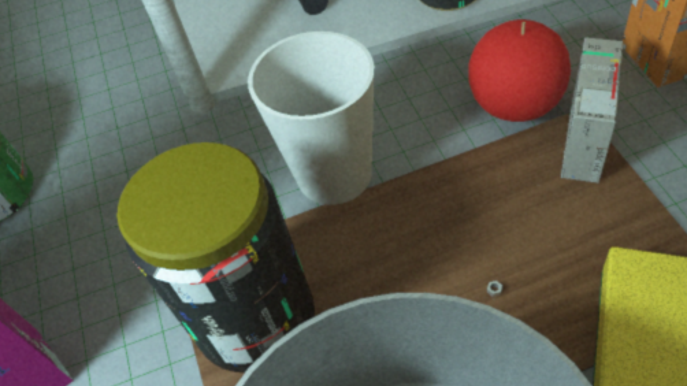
What's the camera's distance to pixel (x=340, y=357)? Roughly is fine.
Answer: The depth is 388 mm.
From pixel (x=359, y=234), how far is the sponge at (x=663, y=342)? Roughly is fine.
Answer: The distance is about 233 mm.
Could you check which is nearer to the camera, pixel (x=359, y=234) or pixel (x=221, y=330)?
Answer: Going with pixel (x=221, y=330).
Determine whether the sponge at (x=663, y=342) is located at a distance greater than 900 mm from the camera. Return a boolean.
Answer: False
Find how much deeper pixel (x=110, y=203) is than pixel (x=275, y=123) in this image. Roughly is fine.
Answer: My estimate is 113 mm.
please estimate depth for pixel (x=412, y=359)
Roughly is fine.
Answer: Maybe 408 mm.
